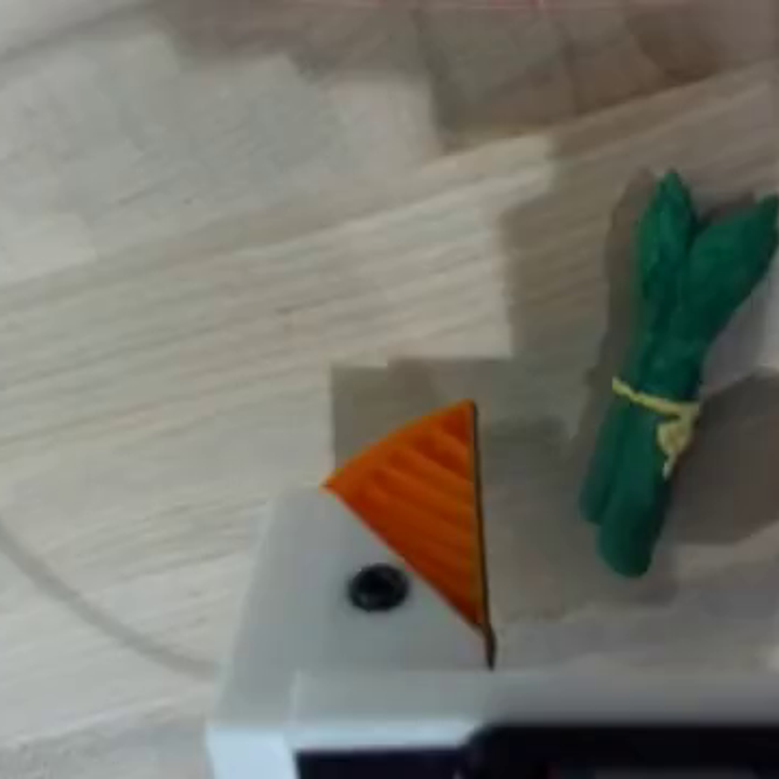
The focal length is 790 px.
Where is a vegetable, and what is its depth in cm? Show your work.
Location: (676, 368)
Edge pixels: (593, 521), (715, 218)
Size in the image = sqrt((715 - 593)^2 + (521 - 218)^2) = 327 px
True size: about 8.5 cm
Distance = focal length * true size / size in the image = 790 * 8.5 / 327 = 20.5 cm
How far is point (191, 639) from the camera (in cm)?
24.6
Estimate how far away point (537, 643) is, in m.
0.248
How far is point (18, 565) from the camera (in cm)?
23.6
